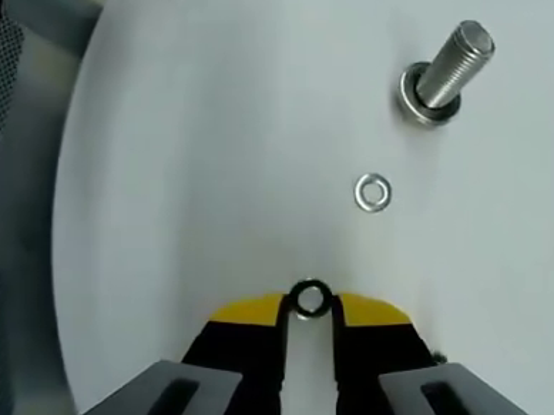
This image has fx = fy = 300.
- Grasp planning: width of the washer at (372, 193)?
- About 2.0 centimeters.
